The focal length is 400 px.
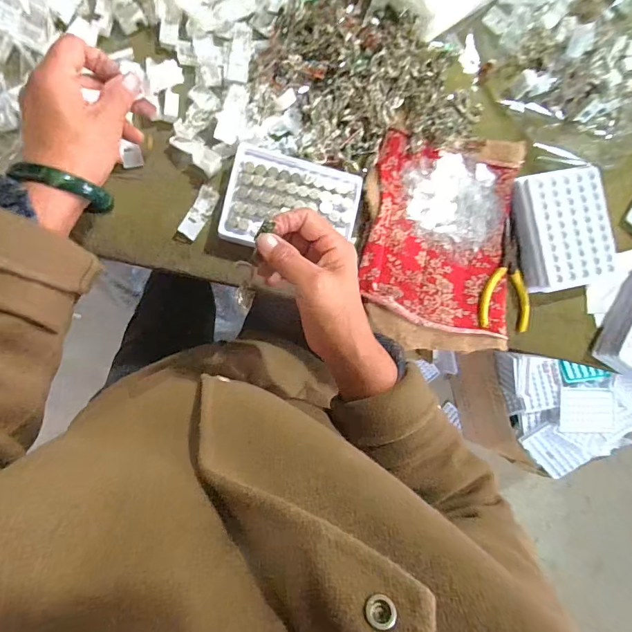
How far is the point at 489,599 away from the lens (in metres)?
0.19

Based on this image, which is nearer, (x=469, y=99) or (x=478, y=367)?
(x=469, y=99)

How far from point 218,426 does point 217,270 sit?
200 millimetres

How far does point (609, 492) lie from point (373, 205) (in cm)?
142.2

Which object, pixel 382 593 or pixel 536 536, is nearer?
pixel 382 593

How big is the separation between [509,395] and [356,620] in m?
0.84

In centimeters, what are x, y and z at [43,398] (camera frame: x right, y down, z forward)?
(-20.6, 6.3, 30.0)

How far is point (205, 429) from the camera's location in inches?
10.25

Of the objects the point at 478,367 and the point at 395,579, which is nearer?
the point at 395,579

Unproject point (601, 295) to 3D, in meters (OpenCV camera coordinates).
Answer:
(0.349, -0.025, 0.483)

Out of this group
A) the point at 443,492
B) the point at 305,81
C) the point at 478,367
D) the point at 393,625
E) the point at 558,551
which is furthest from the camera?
the point at 558,551

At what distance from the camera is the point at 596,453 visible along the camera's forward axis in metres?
0.85

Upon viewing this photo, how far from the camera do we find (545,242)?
16.84 inches

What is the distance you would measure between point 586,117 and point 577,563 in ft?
4.32

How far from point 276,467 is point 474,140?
1.289 ft

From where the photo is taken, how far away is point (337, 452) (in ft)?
0.84

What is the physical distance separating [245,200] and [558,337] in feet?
1.27

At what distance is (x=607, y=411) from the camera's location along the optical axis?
84.6 cm

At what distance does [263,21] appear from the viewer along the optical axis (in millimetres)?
427

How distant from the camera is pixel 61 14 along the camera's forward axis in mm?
369

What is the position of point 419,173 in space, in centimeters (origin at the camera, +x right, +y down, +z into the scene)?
(11.1, -15.3, 42.6)

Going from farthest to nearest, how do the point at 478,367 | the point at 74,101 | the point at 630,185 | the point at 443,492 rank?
the point at 478,367
the point at 630,185
the point at 443,492
the point at 74,101

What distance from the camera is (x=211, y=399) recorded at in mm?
277
